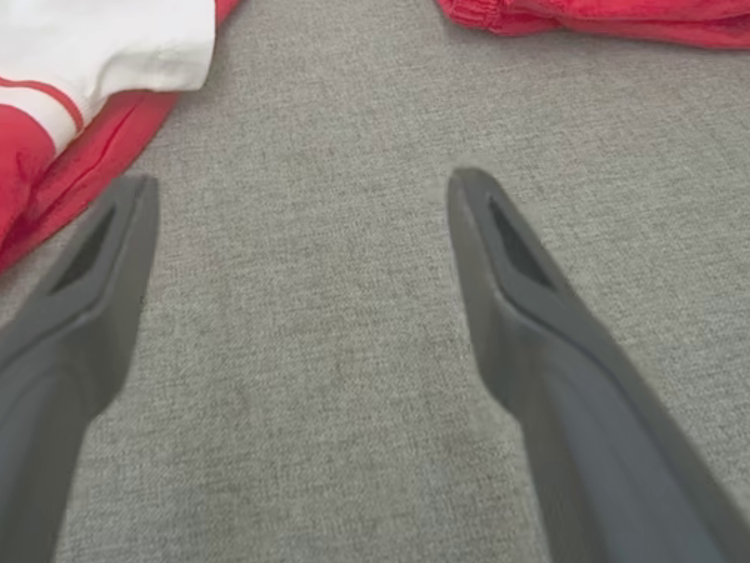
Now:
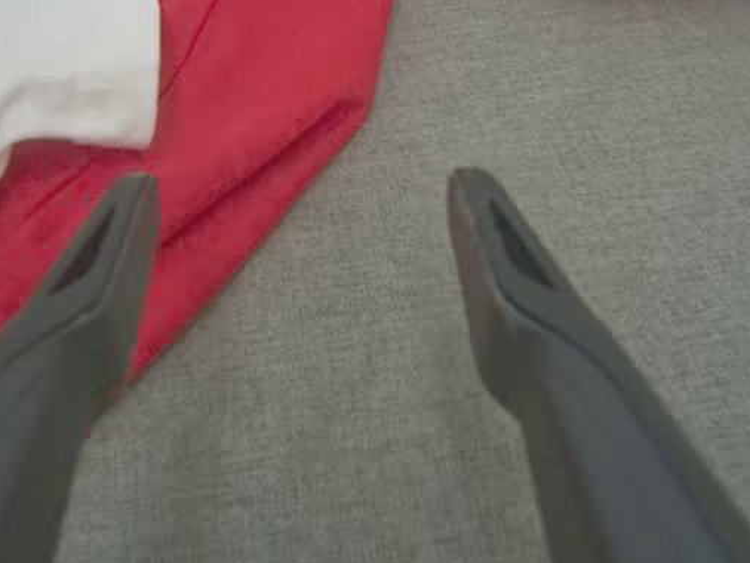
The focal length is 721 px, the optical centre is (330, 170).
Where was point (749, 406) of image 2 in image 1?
[657, 397]
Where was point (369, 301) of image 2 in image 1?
[338, 320]
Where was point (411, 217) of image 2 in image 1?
[374, 248]
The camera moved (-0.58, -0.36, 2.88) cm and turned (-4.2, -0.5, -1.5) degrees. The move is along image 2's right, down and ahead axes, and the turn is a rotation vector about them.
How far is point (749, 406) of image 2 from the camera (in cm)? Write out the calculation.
In image 1: (657, 397)
Lens distortion: small
With the camera's turn undone = (657, 397) rotated by (4.2, 0.5, 1.5) degrees = (653, 349)
Disparity in x = 653 - 749 = -96 px
Pixels from centre = 653 - 330 = 323 px
Depth = (focal length * move right - pixels from centre * move ahead) / disparity = (721 * (-0.58) - 323 * 2.88) / (-96) = (-418.18 - 930.24) / (-96) = -1348.42 / (-96) = 14.0 cm
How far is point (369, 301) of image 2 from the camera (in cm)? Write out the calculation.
In image 1: (338, 320)
Lens distortion: small
With the camera's turn undone = (338, 320) rotated by (4.2, 0.5, 1.5) degrees = (341, 266)
Disparity in y = 266 - 301 = -35 px
Pixels from centre = 266 - 170 = 96 px
Depth = (focal length * move down - pixels from centre * move ahead) / disparity = (721 * (-0.36) - 96 * 2.88) / (-35) = (-259.56 - 276.48) / (-35) = -536.04 / (-35) = 15.3 cm
